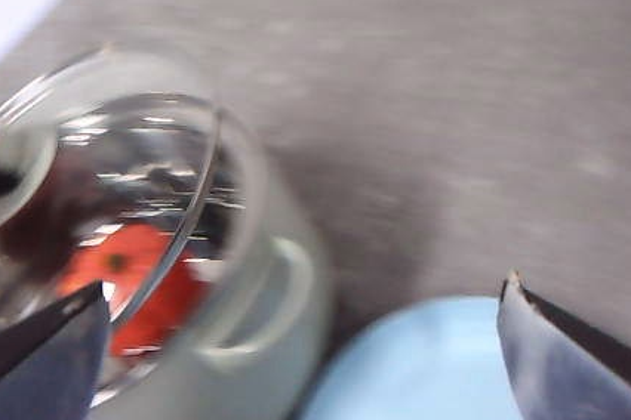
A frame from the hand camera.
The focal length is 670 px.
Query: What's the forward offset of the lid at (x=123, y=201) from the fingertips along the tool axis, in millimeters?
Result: 326
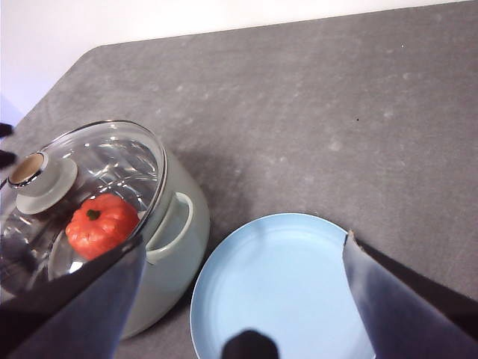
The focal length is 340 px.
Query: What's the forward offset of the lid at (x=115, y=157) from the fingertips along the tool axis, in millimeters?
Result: 318
